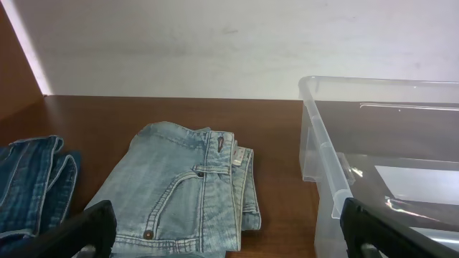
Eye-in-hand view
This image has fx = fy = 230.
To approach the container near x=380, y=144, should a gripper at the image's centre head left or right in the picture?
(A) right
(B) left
A
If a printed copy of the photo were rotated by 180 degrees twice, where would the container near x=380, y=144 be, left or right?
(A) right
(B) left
A
